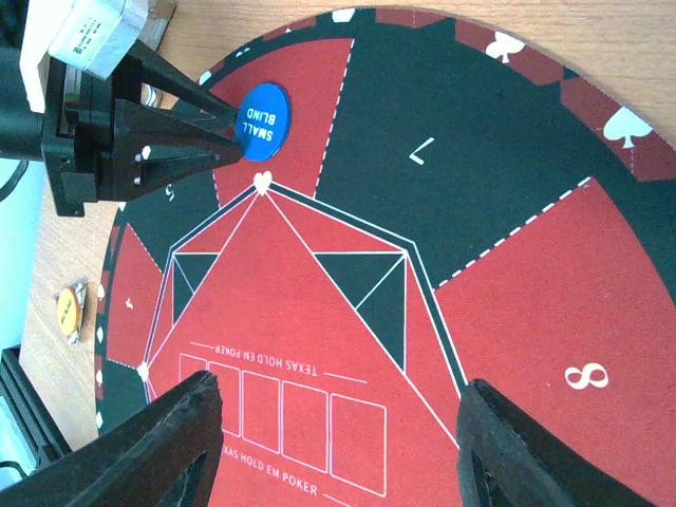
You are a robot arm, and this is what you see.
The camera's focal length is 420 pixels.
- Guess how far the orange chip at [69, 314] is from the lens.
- 42.5 centimeters, roughly.
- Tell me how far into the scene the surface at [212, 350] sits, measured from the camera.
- About 29.3 centimeters.
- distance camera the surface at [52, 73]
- It's about 19.4 centimeters away.
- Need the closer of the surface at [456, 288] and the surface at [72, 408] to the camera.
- Going with the surface at [456, 288].
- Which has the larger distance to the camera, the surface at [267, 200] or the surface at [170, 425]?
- I think the surface at [267, 200].
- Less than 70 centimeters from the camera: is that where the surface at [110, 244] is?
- yes
